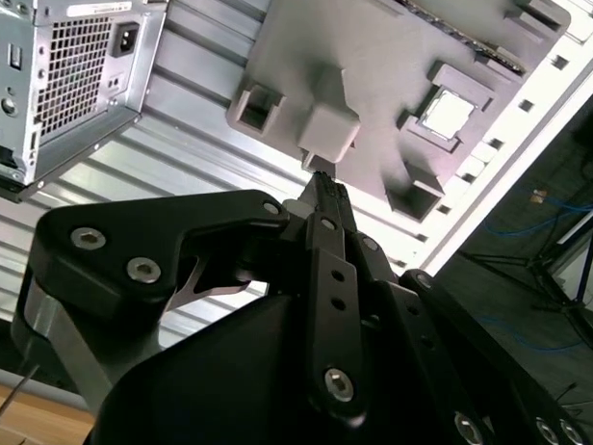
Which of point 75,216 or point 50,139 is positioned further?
point 50,139

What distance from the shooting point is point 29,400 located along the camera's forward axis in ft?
2.837

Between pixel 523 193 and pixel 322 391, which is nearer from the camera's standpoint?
pixel 322 391

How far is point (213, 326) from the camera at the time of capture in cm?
7.4

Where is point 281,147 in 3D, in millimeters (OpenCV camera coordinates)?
(-14, -71, 365)

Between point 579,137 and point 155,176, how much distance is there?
1325mm

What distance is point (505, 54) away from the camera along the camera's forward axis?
0.288 metres

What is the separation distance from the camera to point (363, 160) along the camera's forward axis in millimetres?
365

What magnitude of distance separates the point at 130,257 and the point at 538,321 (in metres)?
1.906

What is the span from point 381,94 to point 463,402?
0.302 meters

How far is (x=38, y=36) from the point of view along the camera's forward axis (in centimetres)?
17.2

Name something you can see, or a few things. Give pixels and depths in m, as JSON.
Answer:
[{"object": "plate", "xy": [374, 51], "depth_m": 0.314}, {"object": "cpu", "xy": [447, 113], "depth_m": 0.324}]

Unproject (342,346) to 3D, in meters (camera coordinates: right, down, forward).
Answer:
(0.009, 0.024, 0.072)

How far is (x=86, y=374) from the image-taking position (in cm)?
6.9

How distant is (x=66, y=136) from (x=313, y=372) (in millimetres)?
274

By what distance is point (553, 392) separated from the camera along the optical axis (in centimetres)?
185.2

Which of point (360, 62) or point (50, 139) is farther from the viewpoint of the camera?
point (360, 62)

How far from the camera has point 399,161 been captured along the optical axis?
14.30 inches
